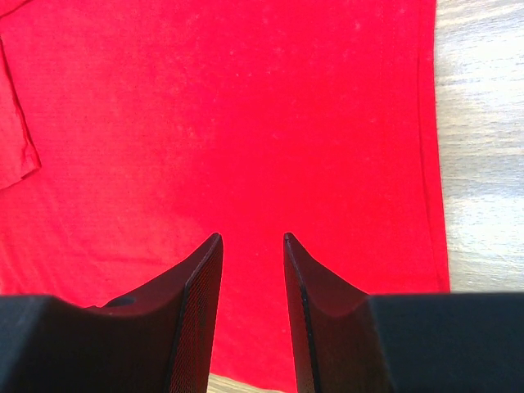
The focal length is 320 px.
How far is the red cloth at column 254, row 120 beyond where the jaws currently end, along the gripper axis?

about 10.2 cm

Gripper pointing at the red cloth at column 254, row 120 with under 2 cm of offset from its axis?

yes

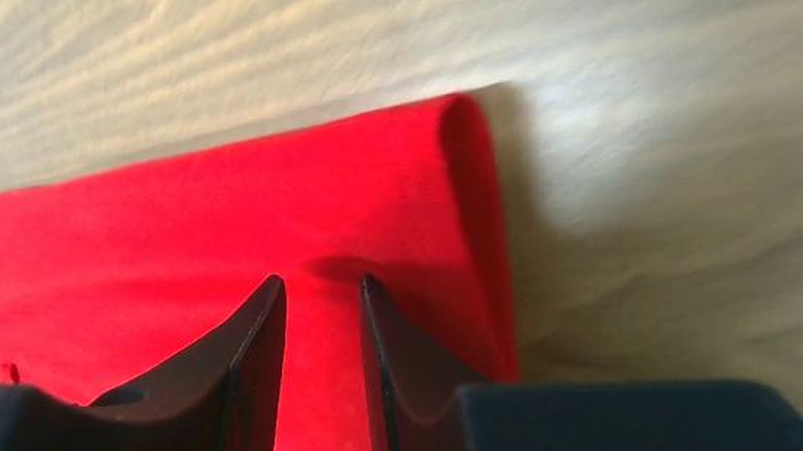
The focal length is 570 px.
How far is the red cloth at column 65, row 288 beyond where the jaws currently end, along the gripper axis?

about 7.4 cm

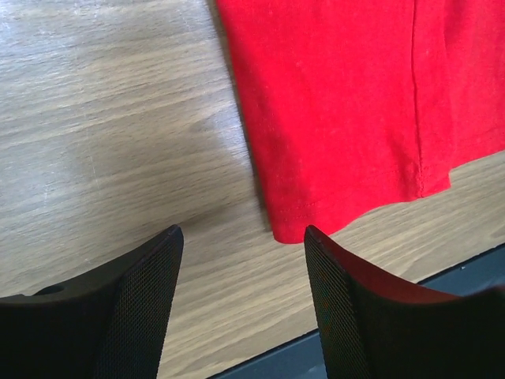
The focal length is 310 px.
How far is the red cloth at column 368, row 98 beyond where the jaws currently end, along the gripper axis?

about 6.7 cm

